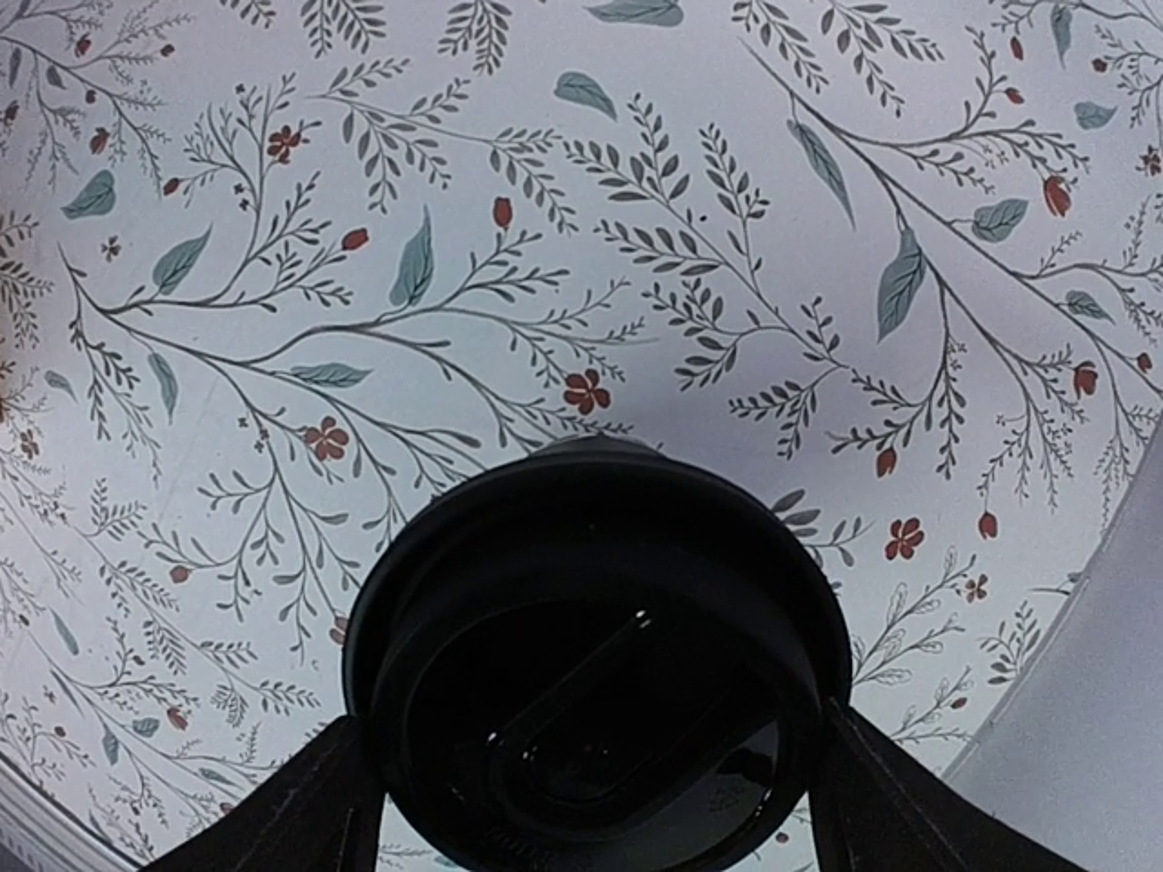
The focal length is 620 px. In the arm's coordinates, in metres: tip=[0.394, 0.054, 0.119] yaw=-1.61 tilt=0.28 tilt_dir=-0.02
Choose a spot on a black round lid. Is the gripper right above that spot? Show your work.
Black round lid: at (595, 654)
Spot straight below the gripper: (592, 748)
Offset right in the picture ≈ 0.000 m
Offset up in the picture ≈ 0.023 m
Picture right, in the arm's axes = (cos(yaw), sin(yaw)) = (cos(-1.61), sin(-1.61)) = (-0.039, -0.999)
Picture up, in the arm's axes = (-sin(yaw), cos(yaw)) = (0.999, -0.039)
Move = offset right * picture right + offset up * picture up = 0.000 * (-0.039, -0.999) + 0.023 * (0.999, -0.039) = (0.023, -0.001) m
Target = tip + move = (0.394, 0.054) + (0.023, -0.001) = (0.417, 0.053) m
Length of the move = sqrt(0.023^2 + (-0.001)^2) = 0.023 m
Lined up (within 0.02 m)? 0.023 >= 0.02, so no
